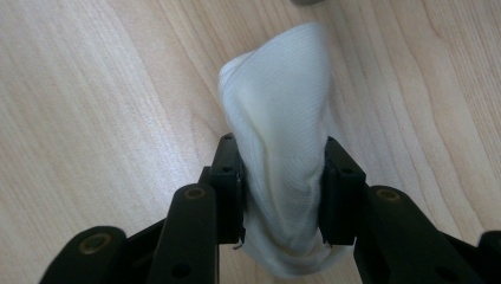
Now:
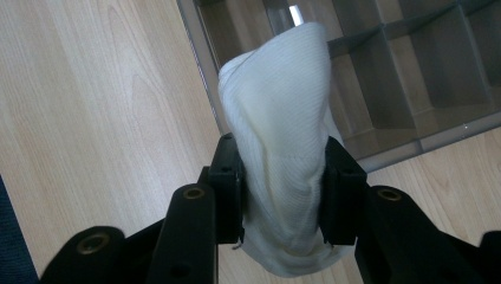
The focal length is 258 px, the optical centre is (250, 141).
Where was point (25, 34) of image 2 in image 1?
out of view
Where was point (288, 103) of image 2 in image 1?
moved
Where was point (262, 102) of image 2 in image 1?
moved
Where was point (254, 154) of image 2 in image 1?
moved
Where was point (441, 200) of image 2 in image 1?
out of view
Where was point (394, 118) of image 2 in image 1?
out of view
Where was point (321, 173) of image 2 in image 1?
on the gripper
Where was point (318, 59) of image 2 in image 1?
moved
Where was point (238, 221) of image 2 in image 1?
on the gripper
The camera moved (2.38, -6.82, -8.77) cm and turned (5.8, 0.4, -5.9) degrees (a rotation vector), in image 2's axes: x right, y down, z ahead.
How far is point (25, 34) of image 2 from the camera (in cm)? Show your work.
Same point in image 1: out of view, so can't triangulate
Estimated depth ≈ 20.5 cm
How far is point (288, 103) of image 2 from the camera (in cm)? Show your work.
Same point in image 1: it moved, so can't triangulate
Estimated depth ≈ 7.9 cm
